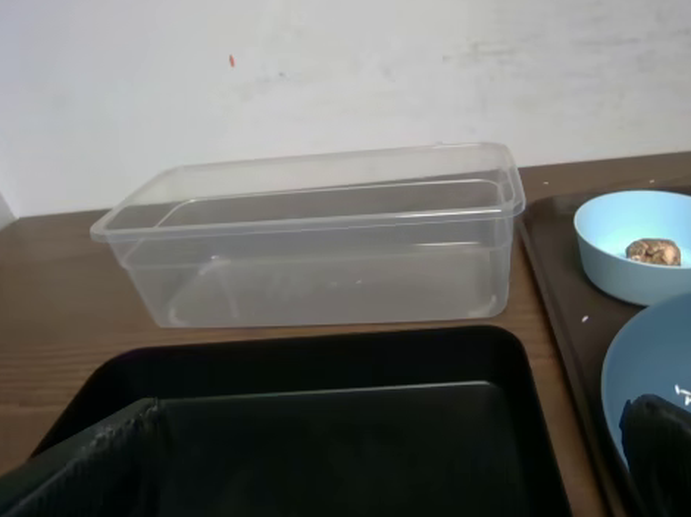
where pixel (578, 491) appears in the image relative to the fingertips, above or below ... Below.
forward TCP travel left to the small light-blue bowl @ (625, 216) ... 31.0 cm.
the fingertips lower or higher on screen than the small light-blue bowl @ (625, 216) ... Lower.
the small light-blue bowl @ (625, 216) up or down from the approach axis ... Down.
